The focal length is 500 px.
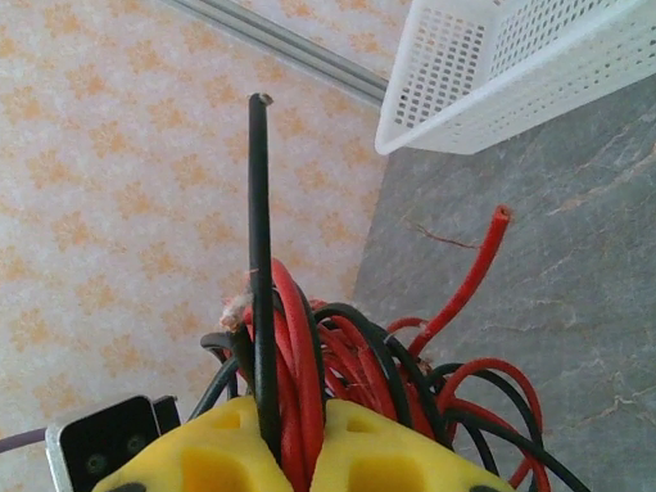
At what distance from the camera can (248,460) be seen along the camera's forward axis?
0.070 metres

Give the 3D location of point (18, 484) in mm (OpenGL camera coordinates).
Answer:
(-394, -304, -621)

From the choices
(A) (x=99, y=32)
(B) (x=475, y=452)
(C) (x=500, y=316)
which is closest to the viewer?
(B) (x=475, y=452)

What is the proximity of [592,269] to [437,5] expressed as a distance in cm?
39.0

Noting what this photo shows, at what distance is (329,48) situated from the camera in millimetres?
826

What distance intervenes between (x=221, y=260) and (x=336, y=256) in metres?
0.191

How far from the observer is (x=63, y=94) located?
2.281ft

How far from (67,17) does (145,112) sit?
174mm

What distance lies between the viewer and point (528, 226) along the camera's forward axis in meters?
0.453

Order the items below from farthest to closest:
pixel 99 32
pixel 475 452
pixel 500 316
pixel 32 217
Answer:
pixel 99 32 → pixel 32 217 → pixel 500 316 → pixel 475 452

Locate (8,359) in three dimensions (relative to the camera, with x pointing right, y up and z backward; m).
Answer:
(-0.417, -0.148, -0.635)

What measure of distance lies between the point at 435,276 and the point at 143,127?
479 mm

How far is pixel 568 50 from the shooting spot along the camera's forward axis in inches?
12.86

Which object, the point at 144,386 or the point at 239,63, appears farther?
the point at 239,63

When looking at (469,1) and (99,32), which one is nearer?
(469,1)

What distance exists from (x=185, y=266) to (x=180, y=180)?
5.11 inches

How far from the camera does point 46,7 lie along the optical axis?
698mm

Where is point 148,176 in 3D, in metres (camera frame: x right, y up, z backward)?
(-0.266, 0.102, -0.729)

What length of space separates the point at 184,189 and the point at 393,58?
1.291 feet

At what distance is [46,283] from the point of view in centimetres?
66.2

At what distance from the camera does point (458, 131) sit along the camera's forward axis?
49.0 centimetres

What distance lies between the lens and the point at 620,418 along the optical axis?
31.9 centimetres

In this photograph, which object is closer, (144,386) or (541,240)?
(541,240)
